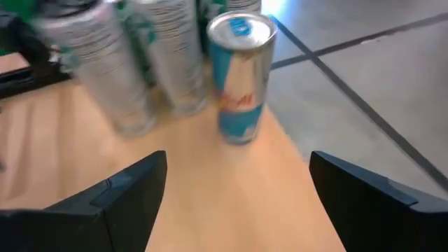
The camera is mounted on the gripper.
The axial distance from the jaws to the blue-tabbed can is 9.4 cm.
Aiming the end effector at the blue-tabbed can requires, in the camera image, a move up.
